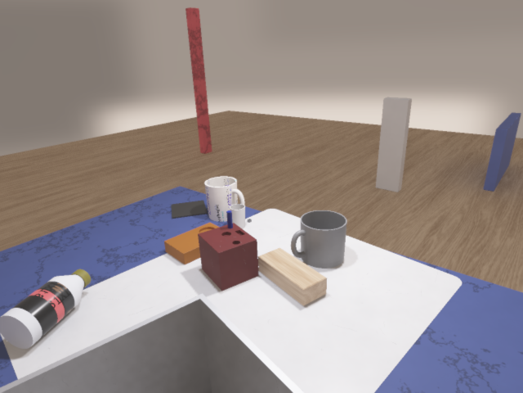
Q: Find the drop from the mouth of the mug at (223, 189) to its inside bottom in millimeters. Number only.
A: 81
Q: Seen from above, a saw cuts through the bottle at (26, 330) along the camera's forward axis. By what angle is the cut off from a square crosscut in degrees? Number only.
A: 75
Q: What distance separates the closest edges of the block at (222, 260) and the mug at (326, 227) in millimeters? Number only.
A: 63
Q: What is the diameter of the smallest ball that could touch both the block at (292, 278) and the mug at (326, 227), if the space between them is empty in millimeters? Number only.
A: 7
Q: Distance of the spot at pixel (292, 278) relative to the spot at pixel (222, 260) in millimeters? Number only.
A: 113
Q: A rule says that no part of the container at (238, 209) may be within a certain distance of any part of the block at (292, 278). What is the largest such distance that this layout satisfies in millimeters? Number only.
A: 155
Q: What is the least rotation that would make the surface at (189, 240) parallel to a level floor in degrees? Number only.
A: 0
